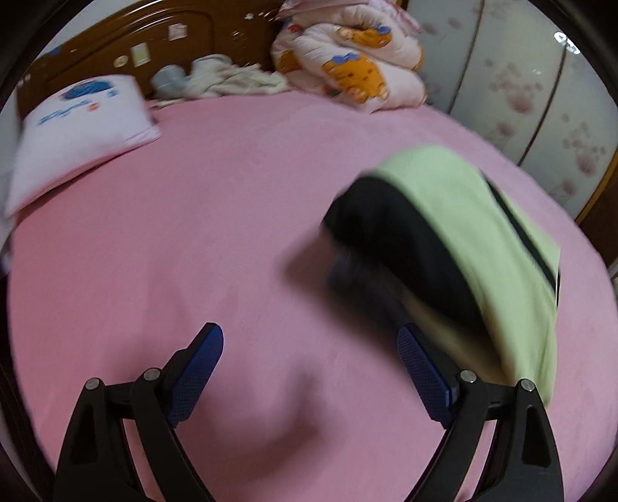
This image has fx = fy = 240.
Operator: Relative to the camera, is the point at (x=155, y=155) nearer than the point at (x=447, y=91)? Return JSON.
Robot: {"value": true}
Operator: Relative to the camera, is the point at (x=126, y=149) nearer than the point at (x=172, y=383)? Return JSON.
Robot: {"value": false}
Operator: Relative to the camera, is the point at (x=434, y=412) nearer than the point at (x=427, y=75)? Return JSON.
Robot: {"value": true}
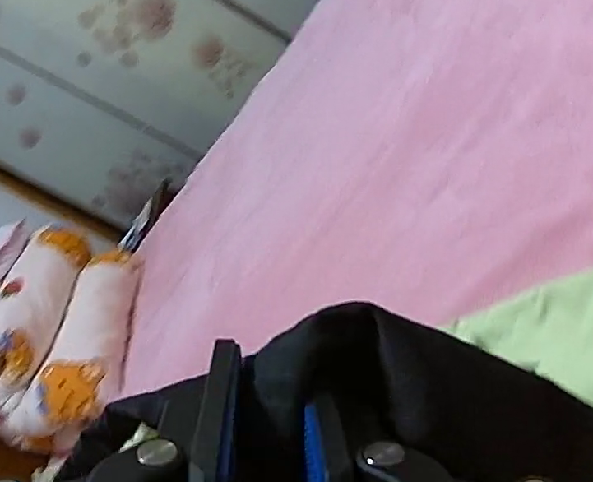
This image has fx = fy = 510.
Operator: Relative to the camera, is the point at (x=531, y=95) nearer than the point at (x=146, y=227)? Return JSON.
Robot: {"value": true}
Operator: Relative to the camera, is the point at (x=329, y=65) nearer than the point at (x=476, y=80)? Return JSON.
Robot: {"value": false}
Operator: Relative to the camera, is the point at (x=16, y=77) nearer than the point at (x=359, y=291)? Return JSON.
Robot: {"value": false}
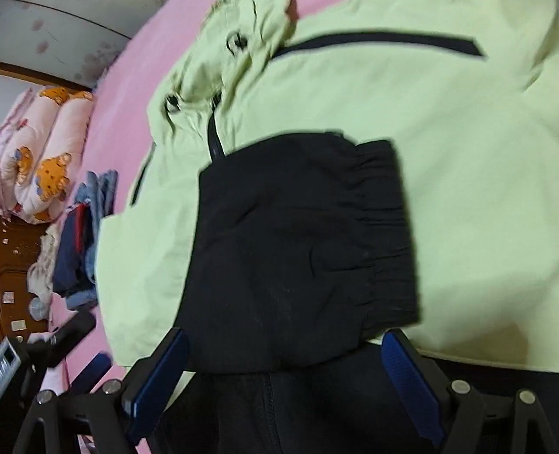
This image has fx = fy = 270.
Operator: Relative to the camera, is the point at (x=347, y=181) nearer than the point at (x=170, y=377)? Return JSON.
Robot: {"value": false}
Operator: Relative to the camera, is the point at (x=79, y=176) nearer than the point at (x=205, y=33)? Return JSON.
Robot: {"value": false}
